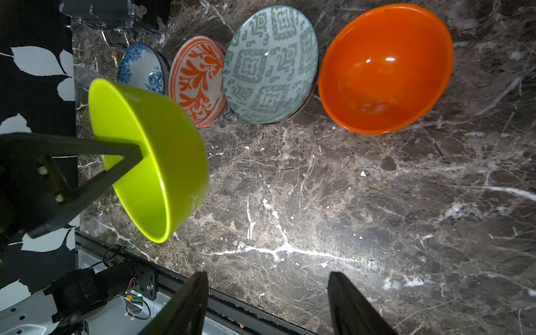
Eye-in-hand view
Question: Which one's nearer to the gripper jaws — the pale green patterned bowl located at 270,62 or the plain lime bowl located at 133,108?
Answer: plain lime bowl

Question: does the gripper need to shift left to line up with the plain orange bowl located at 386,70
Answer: No

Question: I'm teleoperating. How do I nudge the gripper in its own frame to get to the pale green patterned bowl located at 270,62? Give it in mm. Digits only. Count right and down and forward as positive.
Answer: (5, -98, 230)

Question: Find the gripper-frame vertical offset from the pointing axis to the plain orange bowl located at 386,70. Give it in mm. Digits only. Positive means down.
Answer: -89

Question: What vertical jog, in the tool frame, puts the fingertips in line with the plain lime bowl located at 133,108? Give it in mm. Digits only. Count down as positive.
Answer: -67

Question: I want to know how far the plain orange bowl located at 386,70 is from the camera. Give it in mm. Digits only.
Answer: 215

